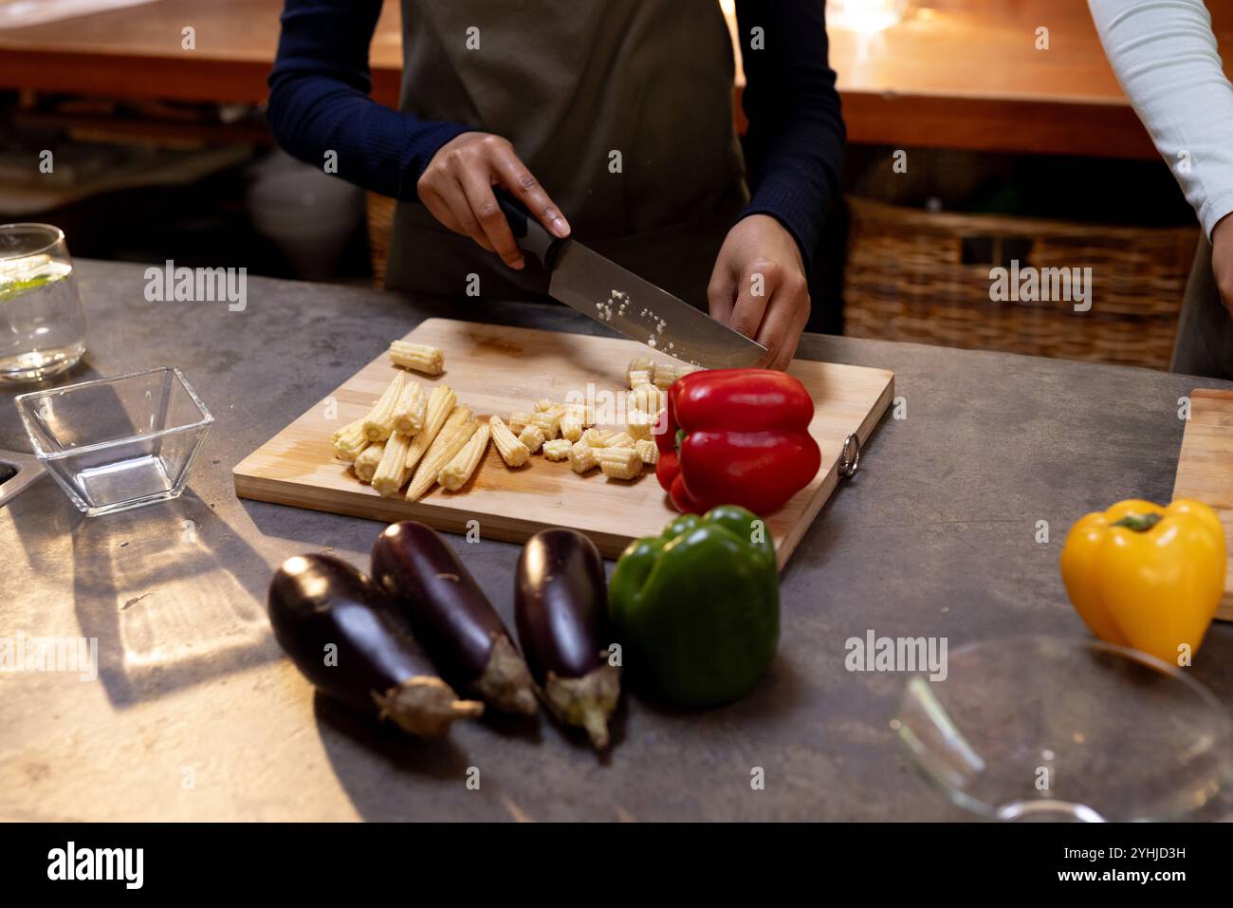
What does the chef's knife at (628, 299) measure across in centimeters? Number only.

4

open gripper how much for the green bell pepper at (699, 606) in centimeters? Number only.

10

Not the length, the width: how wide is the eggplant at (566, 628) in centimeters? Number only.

5

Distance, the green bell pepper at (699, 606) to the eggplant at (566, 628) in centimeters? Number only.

8

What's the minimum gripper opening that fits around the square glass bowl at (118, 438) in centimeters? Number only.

13

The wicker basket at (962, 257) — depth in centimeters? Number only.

207

